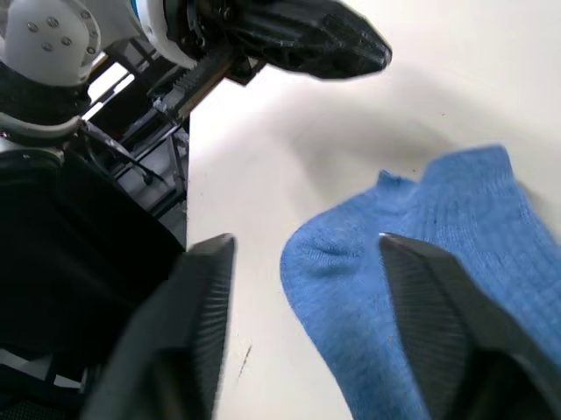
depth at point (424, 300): 7.2 cm
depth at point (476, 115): 18.0 cm
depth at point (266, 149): 28.8 cm
